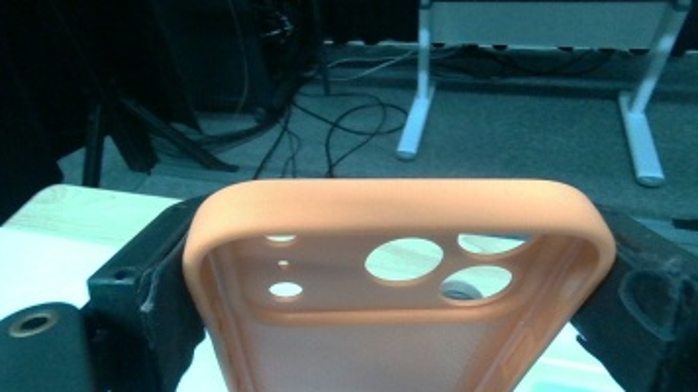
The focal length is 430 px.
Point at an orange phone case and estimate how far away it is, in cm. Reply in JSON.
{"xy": [361, 349], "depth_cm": 9.5}
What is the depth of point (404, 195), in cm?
6.9
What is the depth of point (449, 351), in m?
0.096
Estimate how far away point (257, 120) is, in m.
1.729
